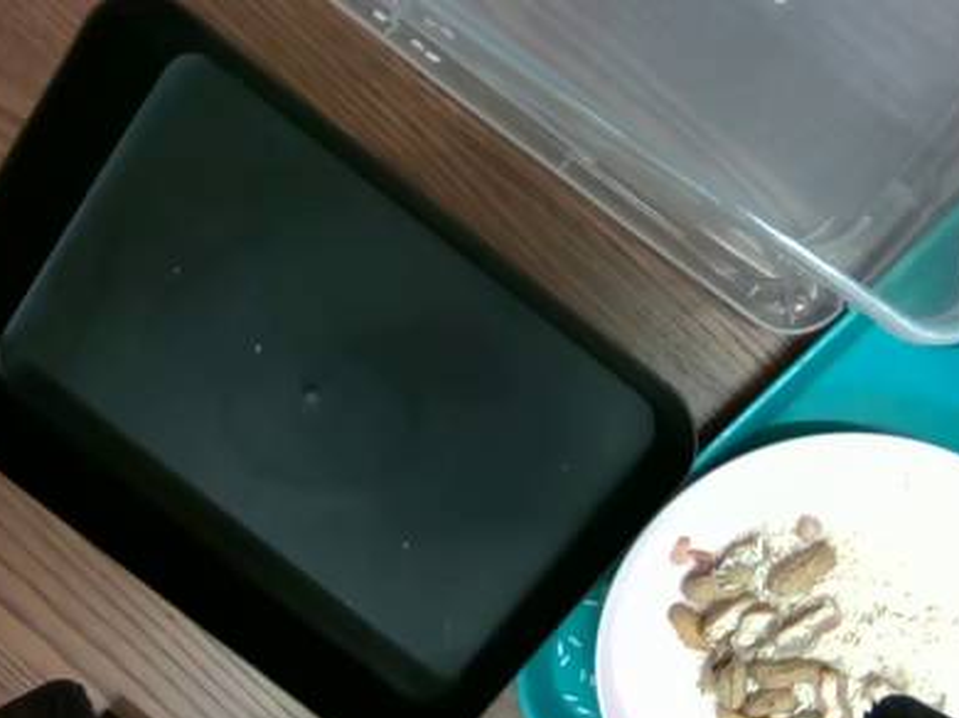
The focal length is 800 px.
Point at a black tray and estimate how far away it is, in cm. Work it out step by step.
Pixel: (286, 392)
Opposite edges: (2, 170), (565, 610)
Size in the image = sqrt((565 - 2)**2 + (610 - 170)**2) = 715 px
Actual size ~ 27.3 cm
Distance from the camera = focal length * actual size / size in the image = 800 * 27.3 / 715 = 30.5 cm
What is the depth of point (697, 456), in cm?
32.6
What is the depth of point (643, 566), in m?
0.319
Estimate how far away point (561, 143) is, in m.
0.309
